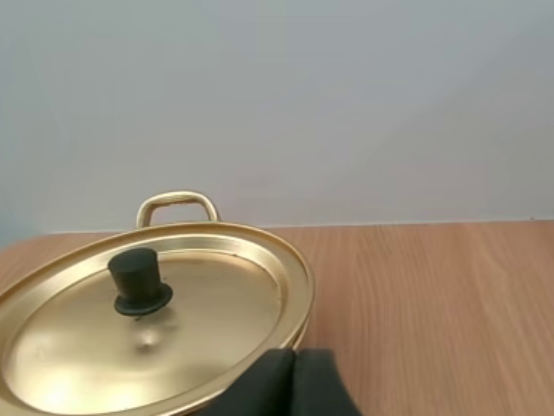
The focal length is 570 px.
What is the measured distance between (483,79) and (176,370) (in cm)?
31.9

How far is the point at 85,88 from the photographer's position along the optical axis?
484 mm

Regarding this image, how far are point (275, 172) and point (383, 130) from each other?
0.099m

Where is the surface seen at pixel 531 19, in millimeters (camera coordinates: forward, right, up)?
(401, 188, 140)

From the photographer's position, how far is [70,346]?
274mm

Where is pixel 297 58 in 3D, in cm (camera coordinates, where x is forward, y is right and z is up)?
(44.4, 1.7, 11.5)

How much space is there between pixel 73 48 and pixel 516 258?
0.381m

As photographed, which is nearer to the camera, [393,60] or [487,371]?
[487,371]

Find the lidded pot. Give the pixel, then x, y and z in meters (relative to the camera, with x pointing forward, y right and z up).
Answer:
[134, 341], at (0.269, -0.064, -0.061)

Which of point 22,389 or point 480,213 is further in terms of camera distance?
point 480,213

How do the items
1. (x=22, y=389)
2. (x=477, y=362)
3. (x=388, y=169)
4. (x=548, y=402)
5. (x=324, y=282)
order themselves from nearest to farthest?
(x=22, y=389) → (x=548, y=402) → (x=477, y=362) → (x=324, y=282) → (x=388, y=169)

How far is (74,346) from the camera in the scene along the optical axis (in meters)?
0.273

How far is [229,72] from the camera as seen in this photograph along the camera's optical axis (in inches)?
18.00

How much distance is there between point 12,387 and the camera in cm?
25.3

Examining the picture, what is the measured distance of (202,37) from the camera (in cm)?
44.7

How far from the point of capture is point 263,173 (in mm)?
495

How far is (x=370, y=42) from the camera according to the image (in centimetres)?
42.8

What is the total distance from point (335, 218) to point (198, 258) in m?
0.192
